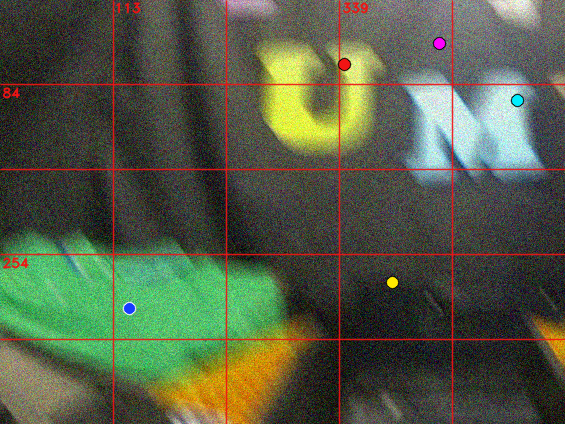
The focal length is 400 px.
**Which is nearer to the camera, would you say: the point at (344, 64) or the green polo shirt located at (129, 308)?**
The green polo shirt located at (129, 308) is in front.

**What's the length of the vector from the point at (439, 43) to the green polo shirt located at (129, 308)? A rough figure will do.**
1.09 meters

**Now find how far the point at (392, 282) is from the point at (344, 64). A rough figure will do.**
That's roughly 0.83 meters.

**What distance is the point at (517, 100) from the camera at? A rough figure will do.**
I'd estimate 0.94 meters.

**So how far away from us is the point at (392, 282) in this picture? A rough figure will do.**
The point at (392, 282) sits about 0.50 meters away.

